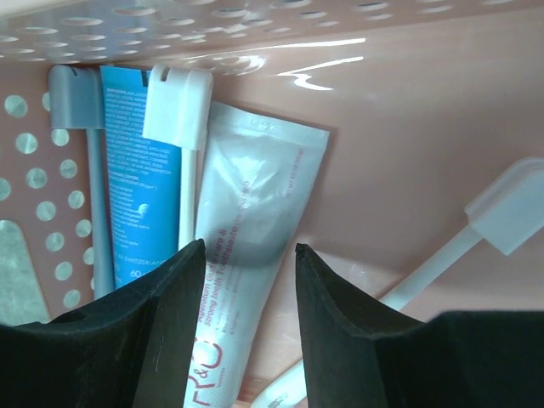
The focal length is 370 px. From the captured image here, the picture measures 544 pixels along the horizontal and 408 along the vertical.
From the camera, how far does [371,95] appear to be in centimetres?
12.9

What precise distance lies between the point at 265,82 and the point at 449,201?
80 mm

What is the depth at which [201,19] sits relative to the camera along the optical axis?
0.090 meters

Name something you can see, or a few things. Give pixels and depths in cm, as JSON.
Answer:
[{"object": "pink basket", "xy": [422, 110], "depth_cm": 12.5}, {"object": "white toothbrush", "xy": [178, 107], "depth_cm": 13.4}, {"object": "blue toothpaste tube", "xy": [139, 187], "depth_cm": 15.4}]

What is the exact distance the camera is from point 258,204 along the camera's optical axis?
14.5 cm

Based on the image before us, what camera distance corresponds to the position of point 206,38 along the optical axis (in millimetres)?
115

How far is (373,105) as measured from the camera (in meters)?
0.130

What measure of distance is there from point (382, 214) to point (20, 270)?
239mm

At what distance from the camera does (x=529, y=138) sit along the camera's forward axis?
4.64 inches

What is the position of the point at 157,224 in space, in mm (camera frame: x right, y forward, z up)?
(-49, 158, -9)

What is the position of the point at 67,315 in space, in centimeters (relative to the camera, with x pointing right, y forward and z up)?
(-4.1, 7.3, -2.3)

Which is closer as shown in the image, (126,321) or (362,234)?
(126,321)

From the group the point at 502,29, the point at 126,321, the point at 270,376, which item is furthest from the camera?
the point at 270,376

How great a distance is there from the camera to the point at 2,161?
13.7 centimetres

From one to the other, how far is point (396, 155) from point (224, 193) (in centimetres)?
6.6

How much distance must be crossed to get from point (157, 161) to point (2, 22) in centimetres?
7.6

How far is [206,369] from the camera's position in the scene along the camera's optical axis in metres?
0.163

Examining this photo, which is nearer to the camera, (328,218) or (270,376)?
(328,218)
